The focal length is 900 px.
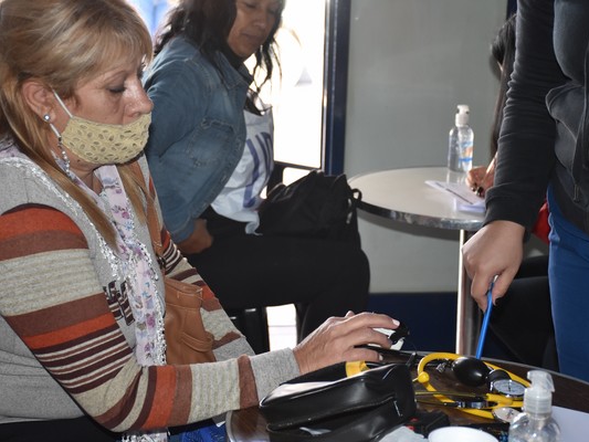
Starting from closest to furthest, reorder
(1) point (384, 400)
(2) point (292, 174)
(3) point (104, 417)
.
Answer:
(1) point (384, 400) < (3) point (104, 417) < (2) point (292, 174)

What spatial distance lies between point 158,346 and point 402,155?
2.15 metres

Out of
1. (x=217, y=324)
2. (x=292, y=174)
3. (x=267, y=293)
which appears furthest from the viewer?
(x=292, y=174)

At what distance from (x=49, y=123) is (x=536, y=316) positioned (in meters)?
1.50

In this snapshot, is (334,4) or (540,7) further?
(334,4)

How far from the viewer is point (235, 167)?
270cm

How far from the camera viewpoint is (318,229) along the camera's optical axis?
2.84 m

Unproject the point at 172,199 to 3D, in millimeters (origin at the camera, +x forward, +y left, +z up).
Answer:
(2580, 350, 62)

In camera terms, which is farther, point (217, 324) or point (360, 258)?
point (360, 258)

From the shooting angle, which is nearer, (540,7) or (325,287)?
(540,7)

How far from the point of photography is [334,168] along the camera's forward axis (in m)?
3.58

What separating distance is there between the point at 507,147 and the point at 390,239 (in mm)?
2105

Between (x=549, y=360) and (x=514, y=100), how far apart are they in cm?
102

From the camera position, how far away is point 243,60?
2.79m

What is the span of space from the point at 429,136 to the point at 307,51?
0.60 m

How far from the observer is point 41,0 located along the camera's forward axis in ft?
4.76

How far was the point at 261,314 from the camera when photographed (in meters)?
2.76

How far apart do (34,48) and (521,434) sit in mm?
952

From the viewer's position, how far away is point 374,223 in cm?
370

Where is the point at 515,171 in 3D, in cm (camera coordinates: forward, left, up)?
(159, -39, 9)

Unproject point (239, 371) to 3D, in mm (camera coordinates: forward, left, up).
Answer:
(1423, 88, -239)

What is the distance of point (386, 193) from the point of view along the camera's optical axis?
2.78 meters

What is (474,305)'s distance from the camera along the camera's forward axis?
267cm
